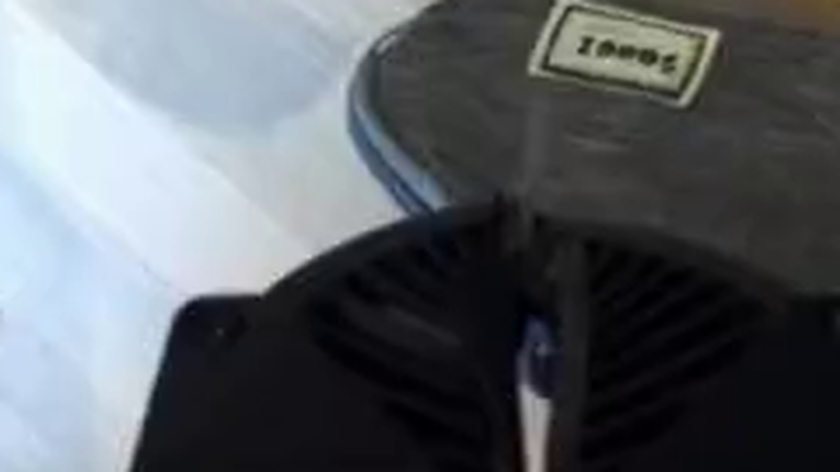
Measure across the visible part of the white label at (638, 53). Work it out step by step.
True size ≈ 3.5 cm
Opposite edges: (543, 33), (707, 69)
Size in the image = √((707 − 543)² + (69 − 33)²) = 168 px
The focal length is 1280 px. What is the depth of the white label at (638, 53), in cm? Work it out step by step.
Depth = focal length × true size / size in the image = 1280 × 3.5 / 168 = 26.7 cm
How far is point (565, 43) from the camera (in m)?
0.260
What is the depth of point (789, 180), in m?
0.229
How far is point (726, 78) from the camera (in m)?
0.247
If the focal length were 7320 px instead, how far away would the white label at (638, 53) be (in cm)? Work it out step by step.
Depth = focal length × true size / size in the image = 7320 × 3.5 / 168 = 152.5 cm
